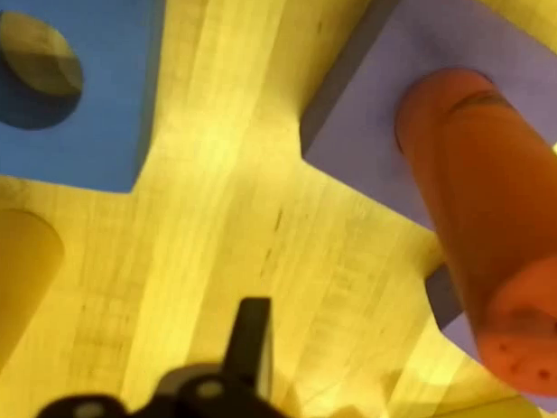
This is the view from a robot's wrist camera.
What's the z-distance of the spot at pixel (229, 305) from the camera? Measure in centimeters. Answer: 30.5 centimeters
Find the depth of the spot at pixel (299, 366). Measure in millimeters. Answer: 321 millimeters
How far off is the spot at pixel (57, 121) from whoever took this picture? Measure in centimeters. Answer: 23.0 centimeters
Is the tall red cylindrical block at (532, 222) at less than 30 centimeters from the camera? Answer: yes
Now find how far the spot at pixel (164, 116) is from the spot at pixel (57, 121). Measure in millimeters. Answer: 45 millimeters
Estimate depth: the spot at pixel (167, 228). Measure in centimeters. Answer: 28.6 centimeters
